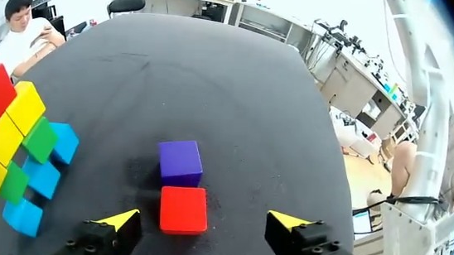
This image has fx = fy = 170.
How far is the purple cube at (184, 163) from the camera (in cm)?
13.0
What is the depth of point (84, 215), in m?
0.117
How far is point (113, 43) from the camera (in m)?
0.304
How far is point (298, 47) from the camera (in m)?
2.096
